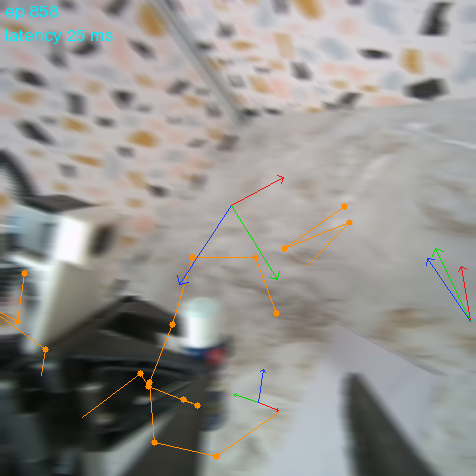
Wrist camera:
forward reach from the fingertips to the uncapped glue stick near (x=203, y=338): 2.3 inches.
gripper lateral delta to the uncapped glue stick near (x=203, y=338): Left 1.7 inches.
